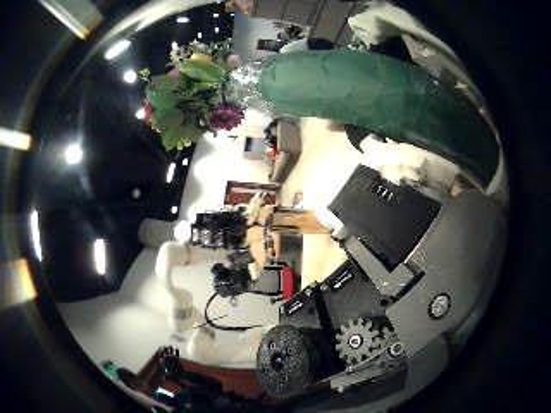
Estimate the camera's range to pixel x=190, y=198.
3685 mm

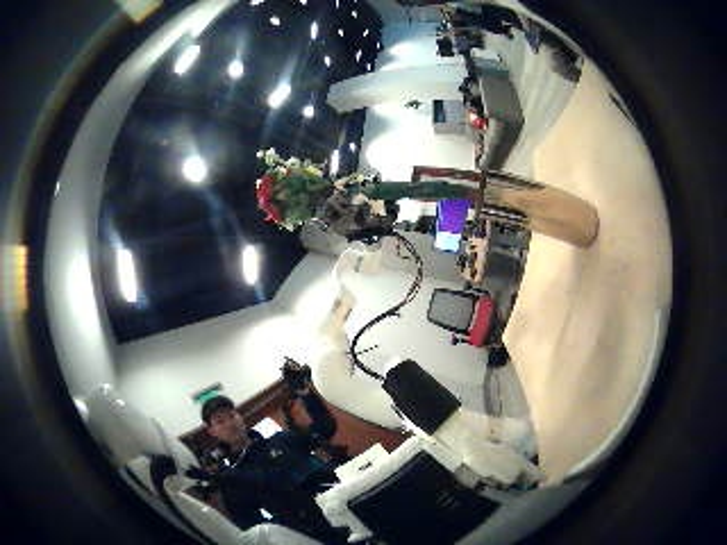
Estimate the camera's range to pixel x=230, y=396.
1212 mm

